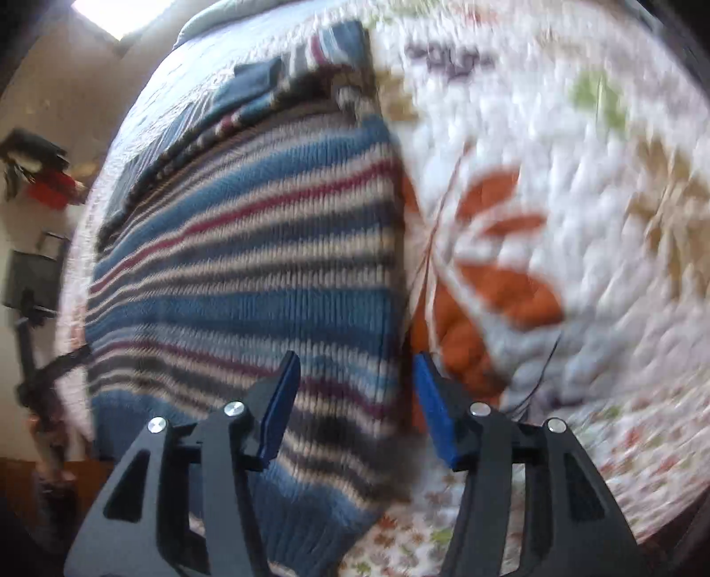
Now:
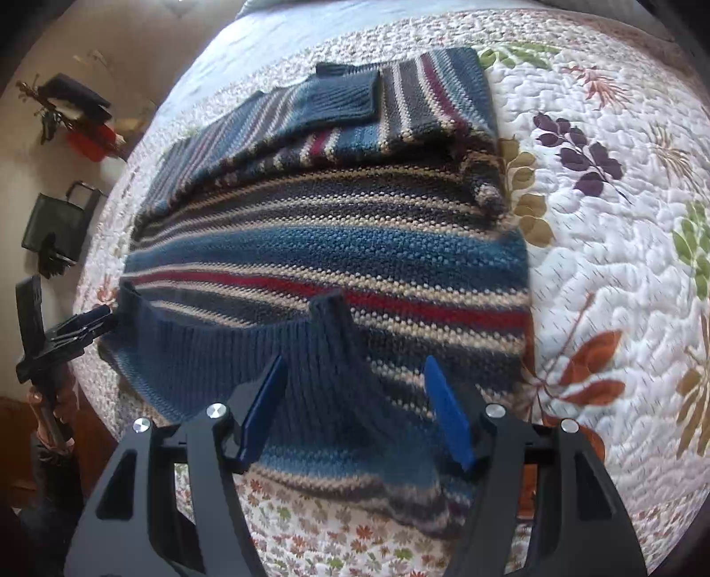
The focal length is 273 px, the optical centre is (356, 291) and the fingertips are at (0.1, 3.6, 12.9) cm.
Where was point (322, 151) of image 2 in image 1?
[230, 121]
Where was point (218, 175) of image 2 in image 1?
[158, 170]
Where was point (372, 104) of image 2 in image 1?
[269, 79]
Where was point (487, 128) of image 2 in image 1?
[349, 60]
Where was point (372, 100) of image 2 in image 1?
[269, 76]
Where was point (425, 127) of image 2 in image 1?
[298, 74]
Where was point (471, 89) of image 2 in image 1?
[344, 41]
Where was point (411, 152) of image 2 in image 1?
[293, 97]
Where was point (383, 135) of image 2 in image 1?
[273, 94]
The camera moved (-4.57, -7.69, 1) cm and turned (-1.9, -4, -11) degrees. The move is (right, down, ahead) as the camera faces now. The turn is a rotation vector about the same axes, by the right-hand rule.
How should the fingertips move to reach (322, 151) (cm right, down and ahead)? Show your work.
In image 1: (230, 121)
Lens distortion: too large to triangulate
Estimated depth ≈ 19.0 cm
Right of the camera ≈ -2.7 cm
Down from the camera ≈ -10.9 cm
From the fingertips = (right, down, depth) - fingertips = (-2.7, -10.9, 19.0) - (0.1, 3.6, 12.9) = (-2.8, -14.5, 6.1) cm
Would closing now pinch that exact spot? no
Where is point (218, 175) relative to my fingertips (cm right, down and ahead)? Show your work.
In image 1: (158, 170)
Lens distortion: too large to triangulate
Estimated depth ≈ 24.0 cm
Right of the camera ≈ -14.5 cm
Down from the camera ≈ -12.1 cm
From the fingertips = (right, down, depth) - fingertips = (-14.5, -12.1, 24.0) - (0.1, 3.6, 12.9) = (-14.6, -15.7, 11.1) cm
Would closing now pinch that exact spot? no
